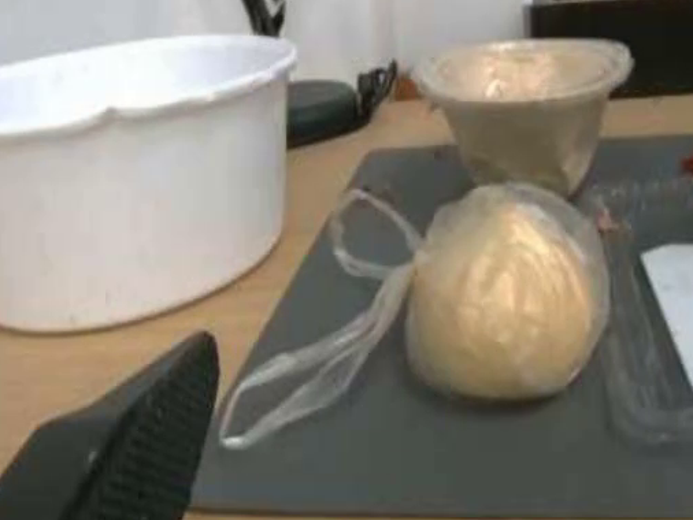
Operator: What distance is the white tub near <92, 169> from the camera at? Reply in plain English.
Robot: Roughly 0.342 m from the viewpoint.
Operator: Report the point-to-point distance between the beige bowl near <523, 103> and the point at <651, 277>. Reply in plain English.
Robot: Straight line: 0.102 m.
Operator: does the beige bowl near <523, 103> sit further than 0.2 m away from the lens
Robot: Yes
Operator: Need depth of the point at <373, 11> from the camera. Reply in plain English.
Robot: The point at <373, 11> sits about 0.811 m away.
